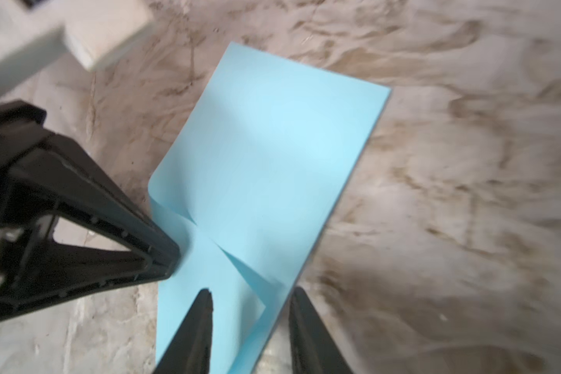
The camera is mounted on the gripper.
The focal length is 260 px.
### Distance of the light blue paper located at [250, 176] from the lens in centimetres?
13.6

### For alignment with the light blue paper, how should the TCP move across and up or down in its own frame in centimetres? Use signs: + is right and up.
[0.1, 1.6]

